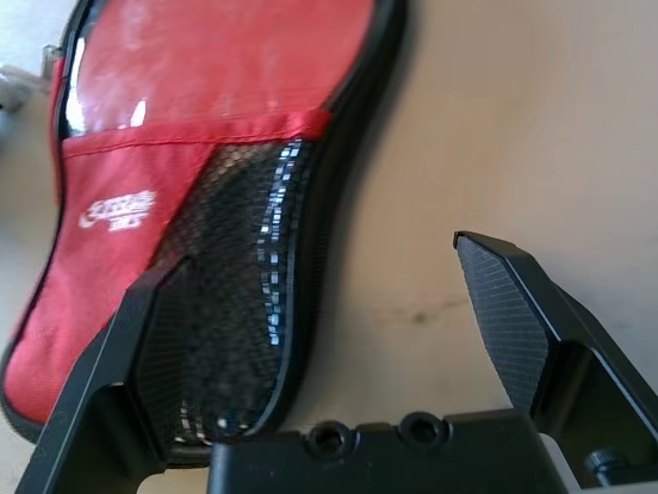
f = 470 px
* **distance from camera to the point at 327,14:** 20 centimetres
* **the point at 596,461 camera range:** 7 centimetres
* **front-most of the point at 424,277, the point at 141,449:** the point at 141,449
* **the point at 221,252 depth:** 17 centimetres
